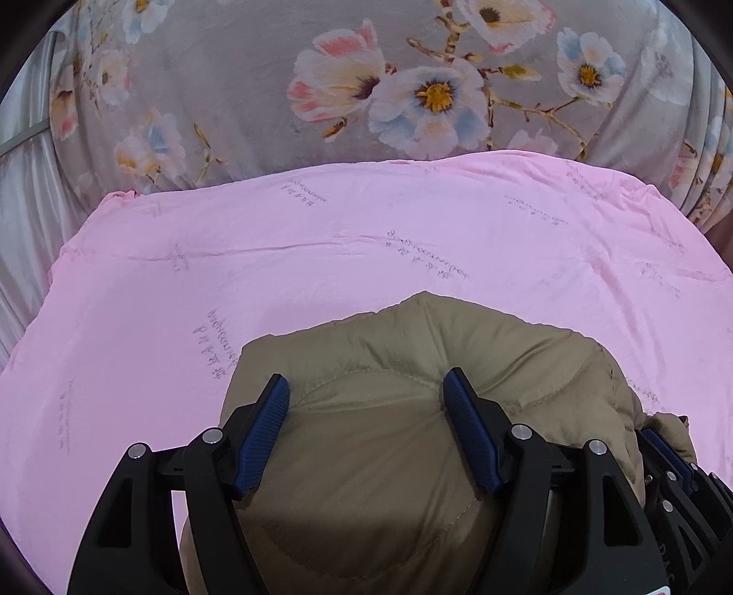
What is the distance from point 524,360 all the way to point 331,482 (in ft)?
0.309

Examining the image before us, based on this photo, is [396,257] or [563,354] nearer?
[563,354]

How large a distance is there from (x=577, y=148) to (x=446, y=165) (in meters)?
0.291

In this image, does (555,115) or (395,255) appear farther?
(555,115)

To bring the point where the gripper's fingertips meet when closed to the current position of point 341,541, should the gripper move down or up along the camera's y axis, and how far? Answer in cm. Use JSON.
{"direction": "down", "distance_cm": 4.4}

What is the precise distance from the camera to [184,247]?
0.376 metres

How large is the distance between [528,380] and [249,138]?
58.6 centimetres

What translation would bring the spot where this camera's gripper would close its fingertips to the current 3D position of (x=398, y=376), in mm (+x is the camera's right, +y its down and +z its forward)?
(14, -5, -10)

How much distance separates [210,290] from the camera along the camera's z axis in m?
0.293

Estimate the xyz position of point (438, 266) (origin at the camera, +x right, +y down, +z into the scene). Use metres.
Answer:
(0.071, -0.042, 0.277)

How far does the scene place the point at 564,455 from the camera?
0.063 meters

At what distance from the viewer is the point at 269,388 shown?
10.0 centimetres

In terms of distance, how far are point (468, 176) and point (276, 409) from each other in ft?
1.554

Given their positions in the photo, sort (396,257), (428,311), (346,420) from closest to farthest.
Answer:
(346,420) → (428,311) → (396,257)

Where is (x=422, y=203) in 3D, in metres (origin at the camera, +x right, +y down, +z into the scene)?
(0.075, -0.141, 0.365)

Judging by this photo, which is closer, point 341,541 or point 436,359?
point 341,541

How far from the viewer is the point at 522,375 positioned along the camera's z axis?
0.350ft

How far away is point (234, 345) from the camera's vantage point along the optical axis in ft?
0.746

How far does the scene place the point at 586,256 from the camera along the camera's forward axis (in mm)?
266

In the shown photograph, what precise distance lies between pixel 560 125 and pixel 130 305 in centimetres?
77.1

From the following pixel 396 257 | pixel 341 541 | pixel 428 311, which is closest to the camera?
pixel 341 541

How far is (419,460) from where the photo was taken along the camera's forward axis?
0.297 ft

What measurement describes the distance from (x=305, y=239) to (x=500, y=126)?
0.415 meters

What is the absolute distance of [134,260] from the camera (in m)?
0.366

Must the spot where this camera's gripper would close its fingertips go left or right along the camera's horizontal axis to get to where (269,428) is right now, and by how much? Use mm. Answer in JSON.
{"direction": "left", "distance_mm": 35}

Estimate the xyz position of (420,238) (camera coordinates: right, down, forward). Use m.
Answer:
(0.060, -0.078, 0.311)

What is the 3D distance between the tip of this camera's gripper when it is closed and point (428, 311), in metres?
0.044
